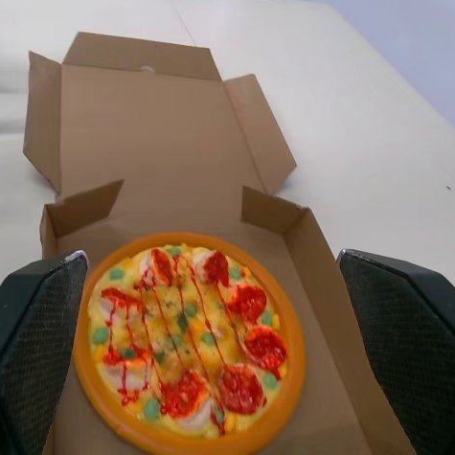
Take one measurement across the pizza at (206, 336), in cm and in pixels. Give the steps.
True size ≈ 13.4 cm
Endpoints: (95, 368), (278, 316)
Size in pixels = √((278 − 95)² + (368 − 316)²) = 190 px
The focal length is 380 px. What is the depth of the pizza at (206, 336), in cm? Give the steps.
Depth = focal length × true size ÷ size in pixels = 380 × 13.4 ÷ 190 = 26.8 cm
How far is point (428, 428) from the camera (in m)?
0.067
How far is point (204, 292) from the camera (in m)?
0.282
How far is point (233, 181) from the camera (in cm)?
38.6
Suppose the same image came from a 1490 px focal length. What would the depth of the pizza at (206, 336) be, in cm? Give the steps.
Depth = focal length × true size ÷ size in pixels = 1490 × 13.4 ÷ 190 = 105.1 cm
